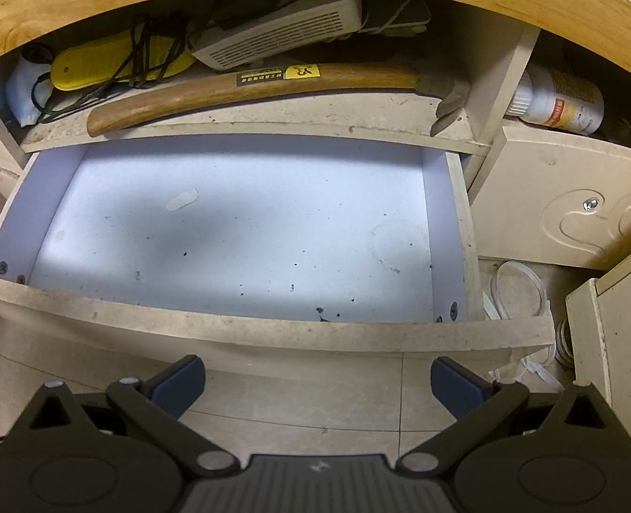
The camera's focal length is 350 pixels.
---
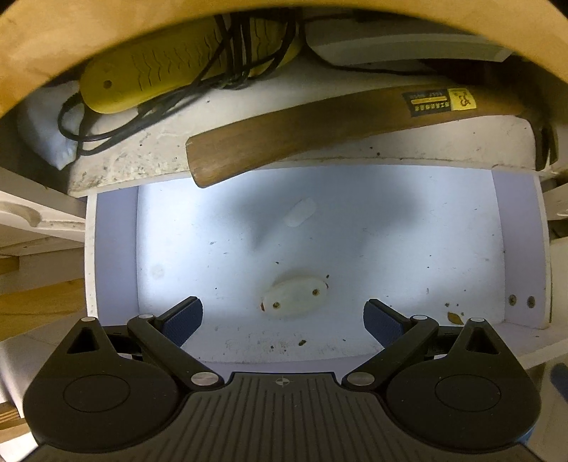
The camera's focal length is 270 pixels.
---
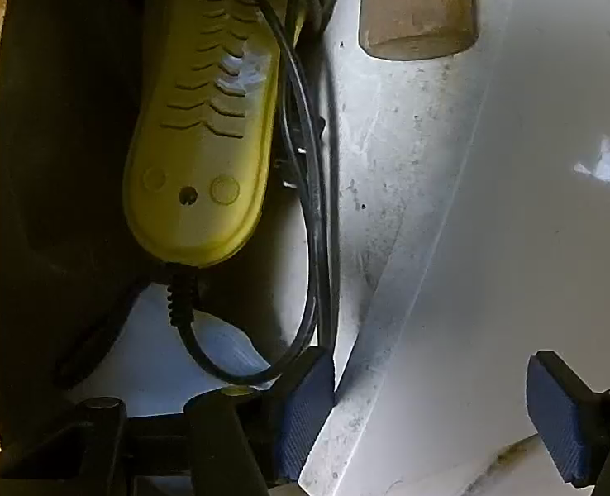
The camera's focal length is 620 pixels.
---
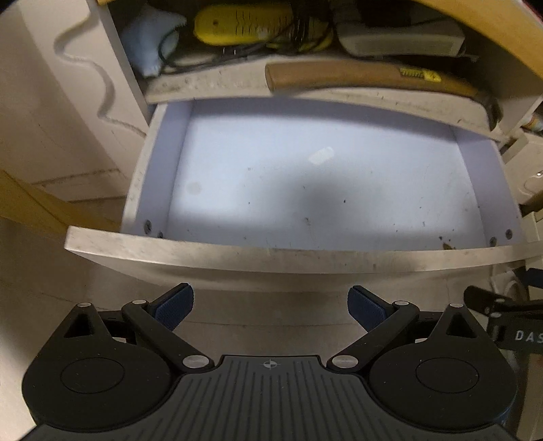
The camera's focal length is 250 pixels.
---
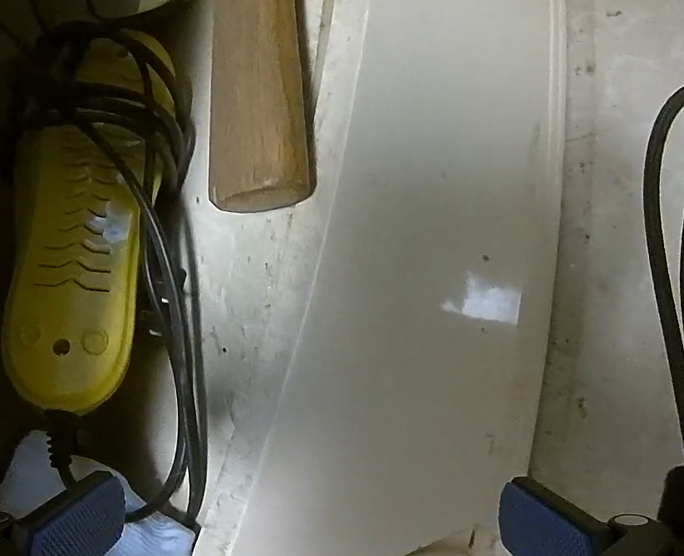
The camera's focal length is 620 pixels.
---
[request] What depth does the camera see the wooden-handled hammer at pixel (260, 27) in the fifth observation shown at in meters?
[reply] Depth: 0.164 meters.
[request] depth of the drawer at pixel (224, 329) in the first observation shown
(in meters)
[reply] 0.163 meters from the camera.
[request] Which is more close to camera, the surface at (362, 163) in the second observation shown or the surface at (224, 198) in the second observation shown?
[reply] It's the surface at (362, 163) in the second observation shown.
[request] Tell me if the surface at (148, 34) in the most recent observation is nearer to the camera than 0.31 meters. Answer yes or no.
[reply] yes
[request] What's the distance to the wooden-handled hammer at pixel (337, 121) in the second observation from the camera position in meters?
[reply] 0.128 meters, roughly.
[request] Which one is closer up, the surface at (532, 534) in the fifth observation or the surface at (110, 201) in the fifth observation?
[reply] The surface at (532, 534) in the fifth observation is nearer the lens.
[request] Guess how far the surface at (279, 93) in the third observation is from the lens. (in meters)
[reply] Close to 0.172 meters.
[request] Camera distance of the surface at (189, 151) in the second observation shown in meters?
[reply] It's about 0.128 meters away.
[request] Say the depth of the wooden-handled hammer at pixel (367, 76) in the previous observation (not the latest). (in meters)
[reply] Looks like 0.184 meters.
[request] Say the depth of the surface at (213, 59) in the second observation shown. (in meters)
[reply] I'd estimate 0.120 meters.
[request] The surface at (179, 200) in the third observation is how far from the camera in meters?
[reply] It's roughly 0.168 meters from the lens.
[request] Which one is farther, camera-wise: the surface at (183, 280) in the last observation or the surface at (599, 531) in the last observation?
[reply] The surface at (183, 280) in the last observation is the more distant one.
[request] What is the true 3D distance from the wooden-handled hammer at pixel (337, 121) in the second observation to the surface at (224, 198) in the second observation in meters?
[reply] I get 0.130 meters.
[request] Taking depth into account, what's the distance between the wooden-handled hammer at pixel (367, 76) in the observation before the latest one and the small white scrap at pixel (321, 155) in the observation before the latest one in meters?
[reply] approx 0.103 meters
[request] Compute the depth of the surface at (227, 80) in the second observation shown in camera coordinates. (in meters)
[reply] Around 0.135 meters.
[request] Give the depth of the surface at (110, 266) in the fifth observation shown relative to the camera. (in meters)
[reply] Roughly 0.186 meters.
